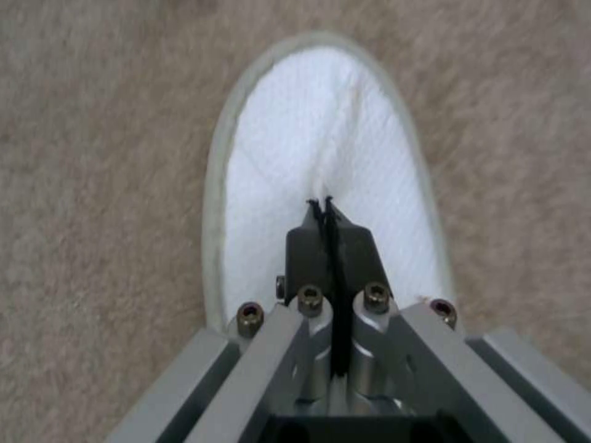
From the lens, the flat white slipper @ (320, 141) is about 150 mm away.
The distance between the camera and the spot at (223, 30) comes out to 159 mm.
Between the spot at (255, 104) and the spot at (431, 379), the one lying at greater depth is the spot at (255, 104).
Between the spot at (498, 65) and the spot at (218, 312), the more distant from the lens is the spot at (498, 65).
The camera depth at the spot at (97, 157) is 131 mm.
